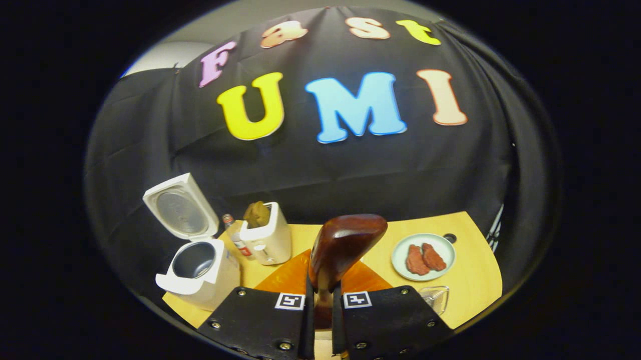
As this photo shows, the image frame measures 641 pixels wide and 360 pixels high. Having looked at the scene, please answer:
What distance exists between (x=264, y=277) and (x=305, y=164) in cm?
50.8

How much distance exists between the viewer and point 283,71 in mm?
489

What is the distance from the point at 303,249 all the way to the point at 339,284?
0.505m

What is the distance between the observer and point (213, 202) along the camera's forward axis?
772mm

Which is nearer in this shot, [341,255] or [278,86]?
[341,255]

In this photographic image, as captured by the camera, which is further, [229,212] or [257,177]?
[229,212]

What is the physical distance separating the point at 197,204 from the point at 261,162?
0.372 meters

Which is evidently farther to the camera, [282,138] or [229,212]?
[229,212]

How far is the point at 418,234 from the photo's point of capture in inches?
17.05

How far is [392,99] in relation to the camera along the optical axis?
49.7 centimetres

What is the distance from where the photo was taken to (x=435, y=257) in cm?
32.8

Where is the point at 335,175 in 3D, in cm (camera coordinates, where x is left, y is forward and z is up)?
(-5.4, 65.1, 3.8)

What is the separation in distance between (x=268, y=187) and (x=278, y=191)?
52 mm

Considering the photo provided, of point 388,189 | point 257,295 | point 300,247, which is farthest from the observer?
point 388,189

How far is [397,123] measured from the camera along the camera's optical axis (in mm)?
534

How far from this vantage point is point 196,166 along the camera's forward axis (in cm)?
68.2

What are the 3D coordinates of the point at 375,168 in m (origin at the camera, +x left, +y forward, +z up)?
(-0.213, 0.612, 0.068)

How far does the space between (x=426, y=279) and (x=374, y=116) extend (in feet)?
2.086

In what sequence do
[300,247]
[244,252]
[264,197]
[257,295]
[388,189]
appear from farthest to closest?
[264,197], [388,189], [300,247], [244,252], [257,295]

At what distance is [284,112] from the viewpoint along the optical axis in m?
0.566

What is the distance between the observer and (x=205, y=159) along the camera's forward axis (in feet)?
2.172

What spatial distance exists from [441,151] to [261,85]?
79.9 centimetres

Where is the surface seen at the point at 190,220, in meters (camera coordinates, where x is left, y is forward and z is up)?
(0.404, 0.356, -0.130)
